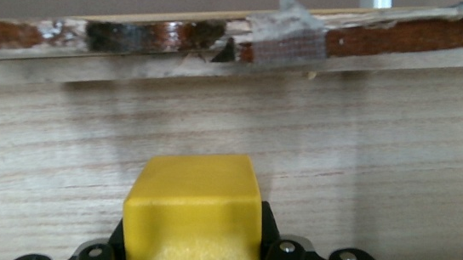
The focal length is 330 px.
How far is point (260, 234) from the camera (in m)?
0.12
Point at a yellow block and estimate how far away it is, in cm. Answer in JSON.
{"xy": [193, 217], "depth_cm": 11.2}
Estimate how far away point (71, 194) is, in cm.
16.1
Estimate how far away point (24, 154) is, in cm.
15.7
